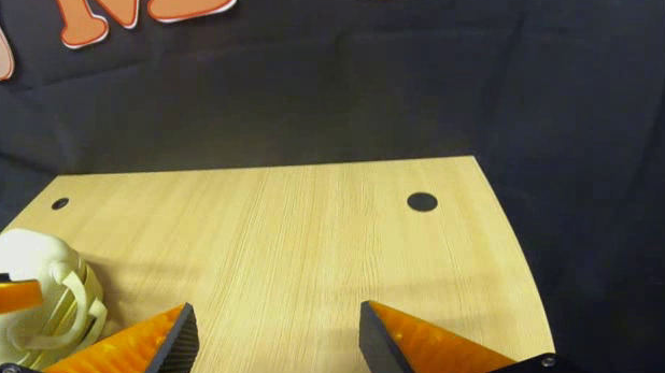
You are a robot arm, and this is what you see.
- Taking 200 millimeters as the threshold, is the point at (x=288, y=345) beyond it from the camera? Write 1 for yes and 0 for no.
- 1
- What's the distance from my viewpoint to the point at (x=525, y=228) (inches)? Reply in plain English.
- In this image, the depth of the point at (x=525, y=228) is roughly 30.1 inches.
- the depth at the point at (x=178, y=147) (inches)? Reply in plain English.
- The distance from the camera to the point at (x=178, y=147) is 26.8 inches.
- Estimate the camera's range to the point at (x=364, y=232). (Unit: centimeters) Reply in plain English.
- The depth of the point at (x=364, y=232) is 55.4 centimeters.
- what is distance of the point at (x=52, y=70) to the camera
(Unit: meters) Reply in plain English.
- The point at (x=52, y=70) lies at roughly 0.499 meters from the camera.
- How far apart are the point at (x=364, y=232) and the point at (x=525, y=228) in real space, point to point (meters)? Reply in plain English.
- The real-world distance between the point at (x=364, y=232) and the point at (x=525, y=228) is approximately 0.485 meters.
